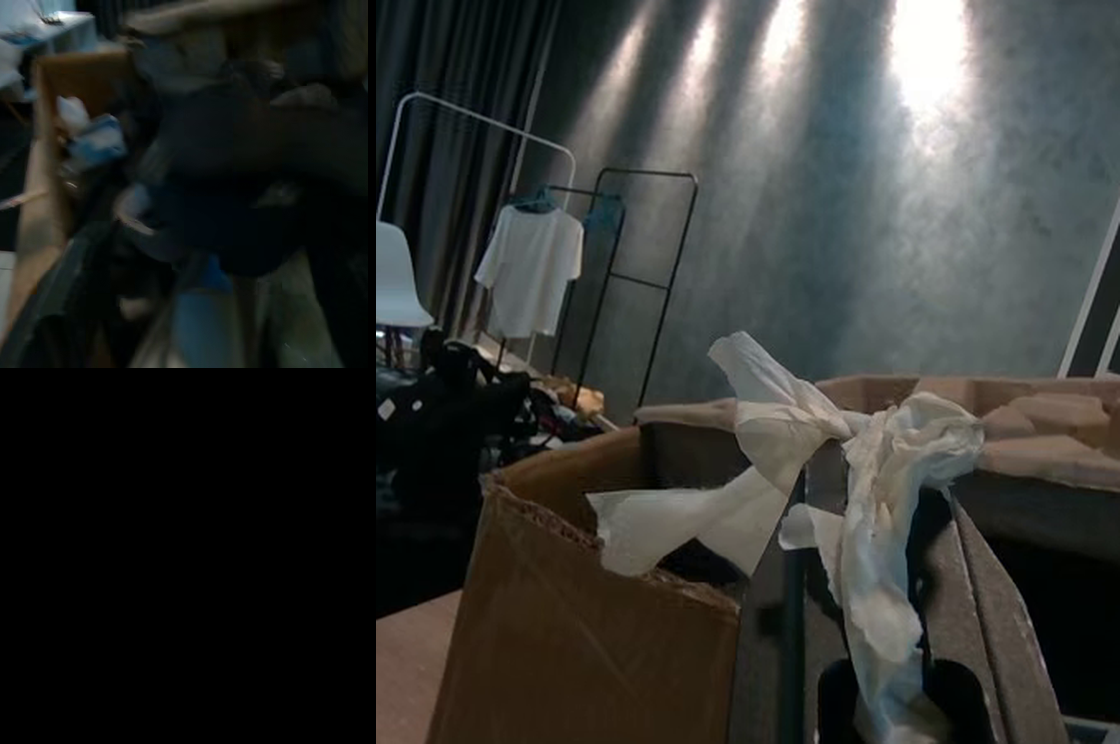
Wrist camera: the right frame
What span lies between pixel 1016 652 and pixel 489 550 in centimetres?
23.3

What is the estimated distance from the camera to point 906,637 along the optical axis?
65 millimetres

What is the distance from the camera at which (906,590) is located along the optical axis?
0.228ft

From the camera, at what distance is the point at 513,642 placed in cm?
24.9

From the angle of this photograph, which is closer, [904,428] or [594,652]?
[904,428]

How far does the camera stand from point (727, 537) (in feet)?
0.41

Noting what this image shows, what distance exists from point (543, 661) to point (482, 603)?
0.03 metres

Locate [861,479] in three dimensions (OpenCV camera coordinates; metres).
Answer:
(0.014, 0.013, 0.081)

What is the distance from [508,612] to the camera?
0.822ft

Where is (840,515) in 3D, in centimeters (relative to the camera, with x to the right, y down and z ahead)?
(1.1, 1.7, 7.7)

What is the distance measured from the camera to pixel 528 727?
24.5 cm

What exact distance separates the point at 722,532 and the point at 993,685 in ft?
0.24

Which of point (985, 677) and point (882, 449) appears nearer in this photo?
point (985, 677)

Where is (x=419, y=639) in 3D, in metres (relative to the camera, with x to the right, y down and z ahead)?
(-0.221, 0.181, 0.469)

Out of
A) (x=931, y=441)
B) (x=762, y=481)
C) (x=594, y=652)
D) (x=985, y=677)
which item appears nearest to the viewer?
(x=985, y=677)

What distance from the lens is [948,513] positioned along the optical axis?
3.03 inches

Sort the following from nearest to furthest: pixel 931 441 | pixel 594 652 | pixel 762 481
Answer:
1. pixel 931 441
2. pixel 762 481
3. pixel 594 652

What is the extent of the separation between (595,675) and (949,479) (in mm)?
195

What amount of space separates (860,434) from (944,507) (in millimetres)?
21

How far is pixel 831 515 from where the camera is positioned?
77mm

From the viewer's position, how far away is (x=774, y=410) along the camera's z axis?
0.11 metres

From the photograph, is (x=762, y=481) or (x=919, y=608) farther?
(x=762, y=481)
